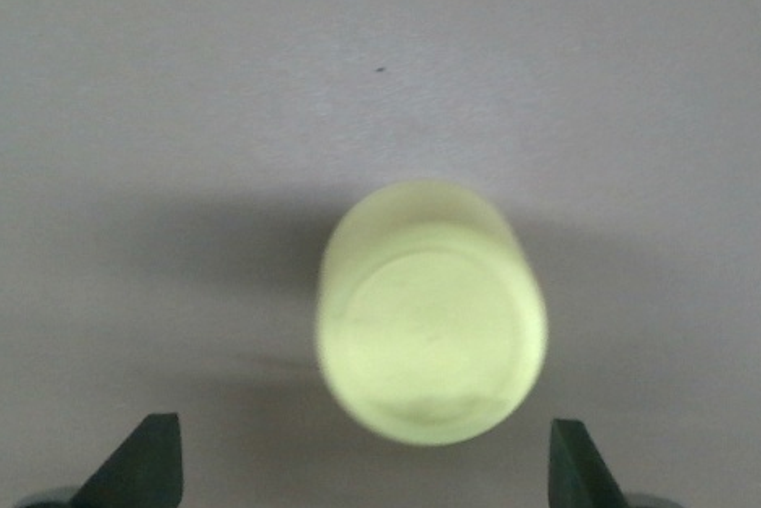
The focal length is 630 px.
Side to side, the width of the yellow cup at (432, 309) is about 6 centimetres.
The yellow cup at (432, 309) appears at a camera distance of 15 centimetres.
